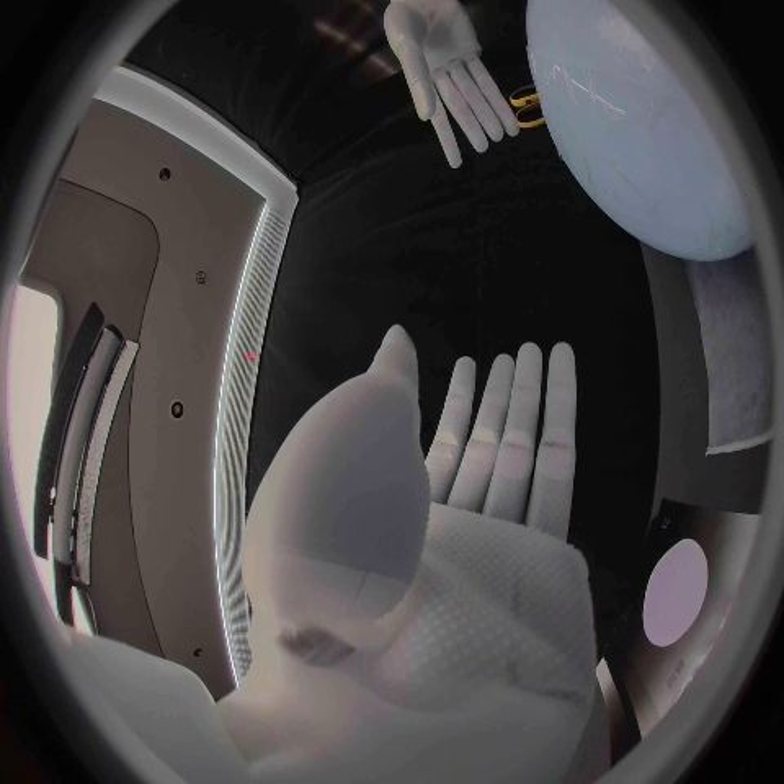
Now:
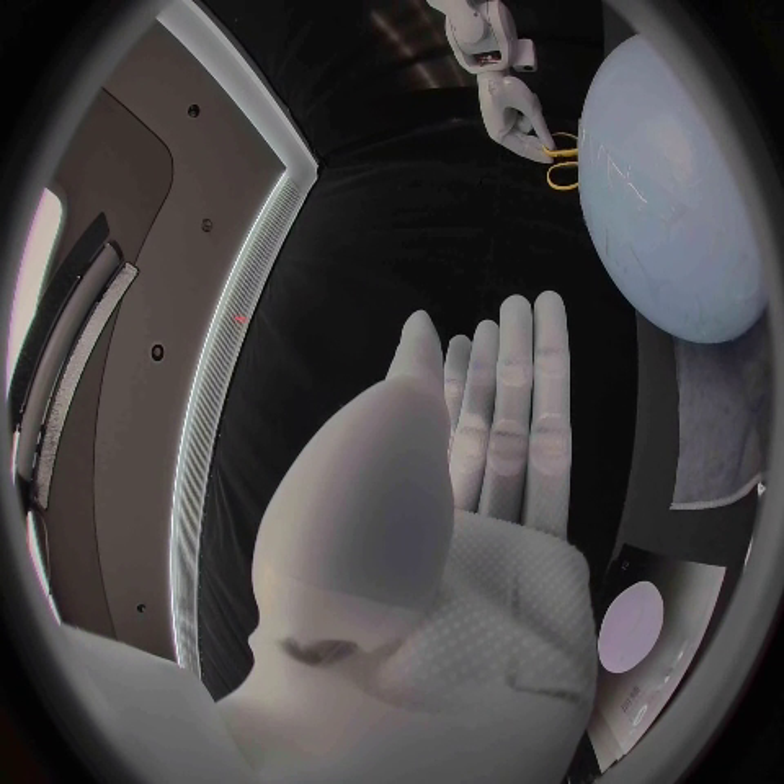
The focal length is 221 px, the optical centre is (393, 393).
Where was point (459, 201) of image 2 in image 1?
[439, 179]
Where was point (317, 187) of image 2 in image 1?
[300, 208]
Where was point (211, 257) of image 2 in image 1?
[211, 306]
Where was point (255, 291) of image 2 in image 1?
[260, 325]
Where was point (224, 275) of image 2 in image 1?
[227, 319]
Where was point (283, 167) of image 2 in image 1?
[263, 199]
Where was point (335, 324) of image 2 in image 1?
[340, 336]
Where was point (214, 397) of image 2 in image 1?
[239, 437]
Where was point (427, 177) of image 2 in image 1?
[403, 165]
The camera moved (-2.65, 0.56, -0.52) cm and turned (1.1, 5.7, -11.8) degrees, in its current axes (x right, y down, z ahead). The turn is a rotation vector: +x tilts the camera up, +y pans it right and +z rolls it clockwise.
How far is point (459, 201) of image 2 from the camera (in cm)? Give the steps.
Match in image 1: (439, 179)
Lens distortion: too large to triangulate
Depth by eye ≈ 75.8 cm
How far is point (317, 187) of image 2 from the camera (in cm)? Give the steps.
Match in image 1: (300, 208)
Lens distortion: too large to triangulate
Depth by eye ≈ 125.4 cm
